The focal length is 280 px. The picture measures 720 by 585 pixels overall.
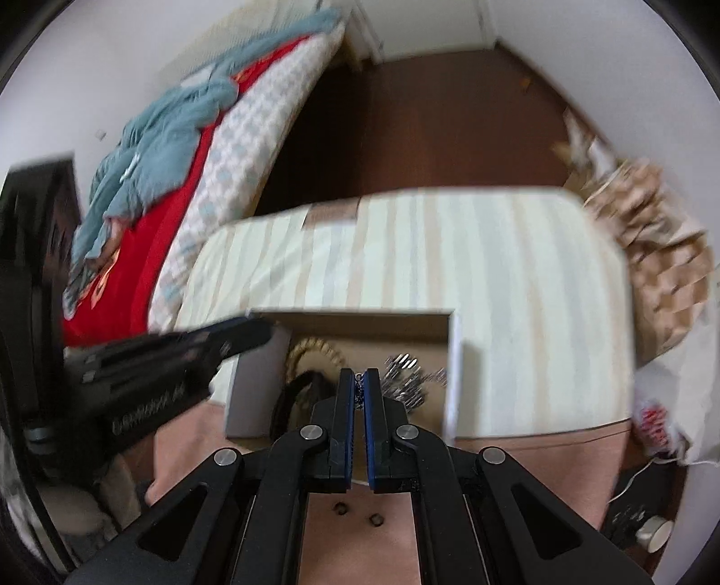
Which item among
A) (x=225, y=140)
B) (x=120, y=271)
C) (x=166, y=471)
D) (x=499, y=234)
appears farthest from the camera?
(x=225, y=140)

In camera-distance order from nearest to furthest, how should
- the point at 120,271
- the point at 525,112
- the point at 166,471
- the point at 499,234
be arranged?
the point at 499,234
the point at 166,471
the point at 120,271
the point at 525,112

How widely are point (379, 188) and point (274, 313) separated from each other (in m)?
0.845

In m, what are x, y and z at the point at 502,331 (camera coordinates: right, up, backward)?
(0.126, -0.033, -0.222)

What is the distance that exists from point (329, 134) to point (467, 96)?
2.402 feet

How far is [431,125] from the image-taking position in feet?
3.394

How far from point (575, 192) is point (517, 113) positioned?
702 mm

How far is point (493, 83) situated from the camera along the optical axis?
1053 mm

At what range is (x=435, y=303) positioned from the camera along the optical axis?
0.256m

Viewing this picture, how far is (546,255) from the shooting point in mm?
228

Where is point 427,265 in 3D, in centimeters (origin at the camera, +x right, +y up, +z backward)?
(6.8, 2.7, -27.4)

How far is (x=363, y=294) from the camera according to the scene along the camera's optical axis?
287 mm

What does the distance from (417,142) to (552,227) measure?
952 mm

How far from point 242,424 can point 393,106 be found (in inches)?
58.43

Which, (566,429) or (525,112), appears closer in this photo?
(566,429)

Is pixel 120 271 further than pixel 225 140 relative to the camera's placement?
No

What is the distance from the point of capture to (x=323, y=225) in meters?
0.342

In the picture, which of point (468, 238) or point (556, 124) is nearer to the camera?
point (468, 238)

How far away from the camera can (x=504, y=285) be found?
0.775 feet

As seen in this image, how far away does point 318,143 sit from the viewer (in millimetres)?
1244

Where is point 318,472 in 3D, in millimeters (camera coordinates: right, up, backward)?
(-11, -47, -62)

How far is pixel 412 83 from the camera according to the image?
1.260 metres

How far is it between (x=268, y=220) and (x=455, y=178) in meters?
0.725
